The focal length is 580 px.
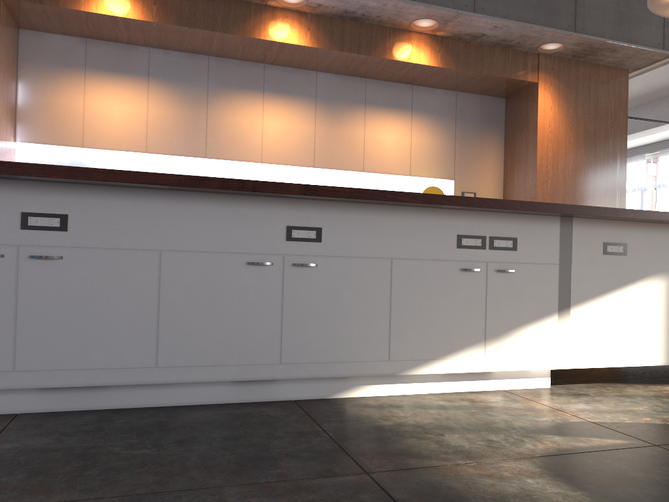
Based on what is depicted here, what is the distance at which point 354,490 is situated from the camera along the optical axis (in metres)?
1.57

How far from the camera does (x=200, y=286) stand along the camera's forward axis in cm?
244

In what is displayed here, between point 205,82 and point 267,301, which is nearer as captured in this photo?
point 267,301

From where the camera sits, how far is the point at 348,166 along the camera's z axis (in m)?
5.46

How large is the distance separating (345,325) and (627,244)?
1679 mm

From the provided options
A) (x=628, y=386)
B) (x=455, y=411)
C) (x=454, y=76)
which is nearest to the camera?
(x=455, y=411)

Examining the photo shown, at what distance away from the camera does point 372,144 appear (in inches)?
218

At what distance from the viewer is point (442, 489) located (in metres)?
1.60

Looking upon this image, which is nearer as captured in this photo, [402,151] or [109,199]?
[109,199]

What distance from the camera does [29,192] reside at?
7.33 feet

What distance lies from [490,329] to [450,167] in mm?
3195

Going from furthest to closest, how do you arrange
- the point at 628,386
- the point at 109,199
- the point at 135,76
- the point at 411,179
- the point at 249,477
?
1. the point at 411,179
2. the point at 135,76
3. the point at 628,386
4. the point at 109,199
5. the point at 249,477

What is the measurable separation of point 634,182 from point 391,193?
14.3 m

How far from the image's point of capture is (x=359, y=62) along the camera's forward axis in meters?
5.11

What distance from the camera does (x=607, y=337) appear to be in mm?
3149

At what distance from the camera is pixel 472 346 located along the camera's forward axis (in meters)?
2.87

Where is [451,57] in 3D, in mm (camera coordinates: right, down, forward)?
(833, -1860, 5214)

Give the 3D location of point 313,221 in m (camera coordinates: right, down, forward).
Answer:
(-0.20, -0.19, 2.61)

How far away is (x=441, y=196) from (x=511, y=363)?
0.95 metres

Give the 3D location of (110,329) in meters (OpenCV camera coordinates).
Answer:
(-1.00, 0.26, 2.33)

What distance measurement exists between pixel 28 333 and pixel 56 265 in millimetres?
282

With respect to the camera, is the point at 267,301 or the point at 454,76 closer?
the point at 267,301

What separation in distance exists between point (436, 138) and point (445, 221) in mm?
3137
